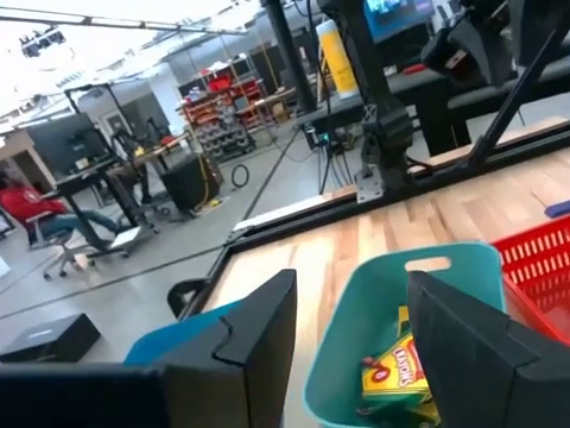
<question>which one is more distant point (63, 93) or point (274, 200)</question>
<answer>point (63, 93)</answer>
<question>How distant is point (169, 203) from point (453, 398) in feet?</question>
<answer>12.9</answer>
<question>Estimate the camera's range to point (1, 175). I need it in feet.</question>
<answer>12.0</answer>
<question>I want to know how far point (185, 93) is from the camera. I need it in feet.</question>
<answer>14.1</answer>
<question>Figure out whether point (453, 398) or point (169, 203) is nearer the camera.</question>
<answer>point (453, 398)</answer>
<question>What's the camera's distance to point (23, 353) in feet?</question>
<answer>7.1</answer>
